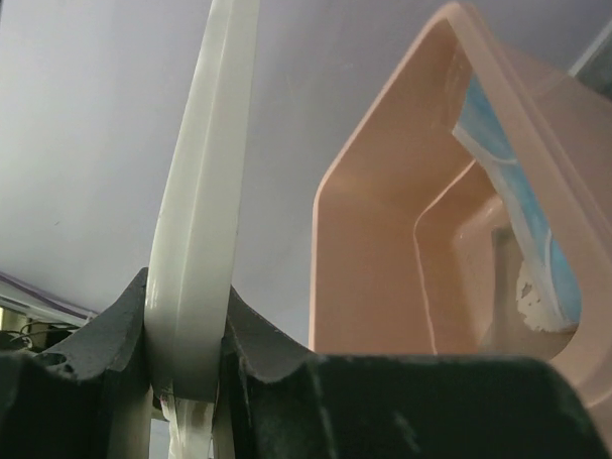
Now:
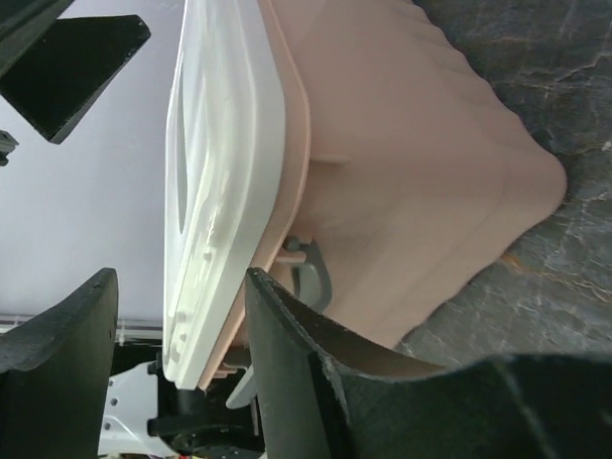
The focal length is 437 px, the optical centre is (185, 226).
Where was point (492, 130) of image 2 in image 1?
out of view
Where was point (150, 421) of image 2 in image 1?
out of view
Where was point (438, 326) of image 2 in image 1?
out of view
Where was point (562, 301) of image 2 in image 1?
out of view
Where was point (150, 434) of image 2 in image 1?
out of view
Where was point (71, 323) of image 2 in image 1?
on the gripper
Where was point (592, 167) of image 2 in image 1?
out of view
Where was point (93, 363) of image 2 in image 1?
on the gripper
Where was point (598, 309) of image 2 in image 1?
out of view
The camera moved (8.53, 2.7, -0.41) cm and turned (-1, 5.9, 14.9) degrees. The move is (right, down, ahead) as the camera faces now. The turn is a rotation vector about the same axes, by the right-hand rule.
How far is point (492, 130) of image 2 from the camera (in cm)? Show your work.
In image 1: out of view, so can't triangulate
Depth by eye ≈ 18.8 cm
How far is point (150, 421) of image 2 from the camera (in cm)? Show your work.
In image 1: out of view, so can't triangulate
Depth by eye ≈ 33.0 cm
